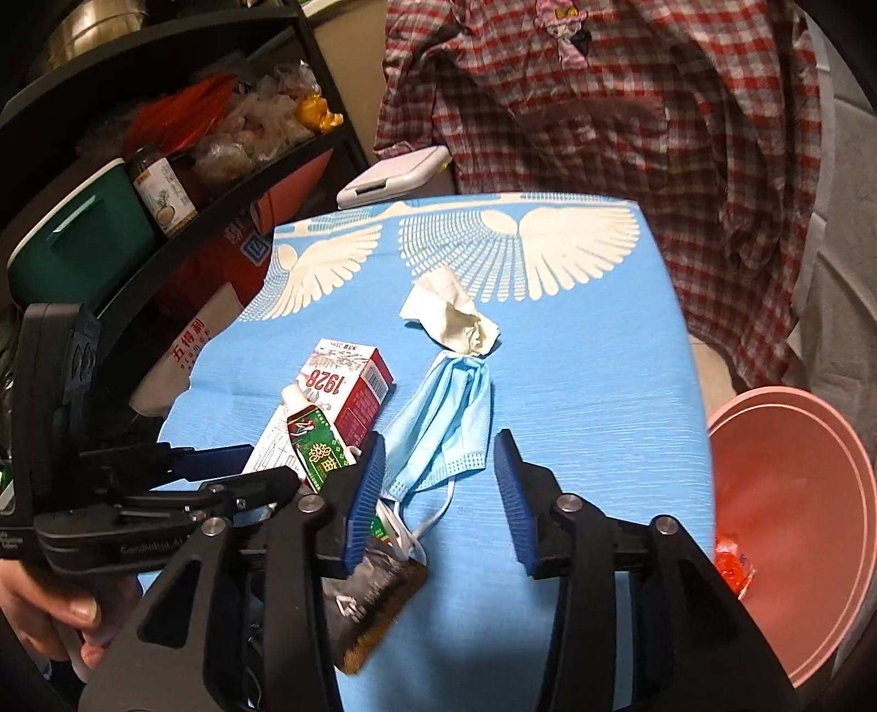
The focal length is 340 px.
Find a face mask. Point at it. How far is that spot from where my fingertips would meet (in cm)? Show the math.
Where the fingertips would meet: at (441, 452), depth ≈ 12.9 cm
Face mask: at (437, 441), depth ≈ 17.9 cm
Forward = object depth - fingertip depth = 17.9 - 12.9 = 5.0 cm
Right of the fingertips ≈ -0.2 cm
Down from the fingertips ≈ 0.8 cm
Distance = √(forward² + right² + down²) = √(5.0² + (-0.2)² + 0.8²) = 5.1 cm
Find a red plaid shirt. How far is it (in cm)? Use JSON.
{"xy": [552, 122], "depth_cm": 47.5}
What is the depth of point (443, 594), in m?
0.13
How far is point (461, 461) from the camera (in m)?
0.17
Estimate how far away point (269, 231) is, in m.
0.55
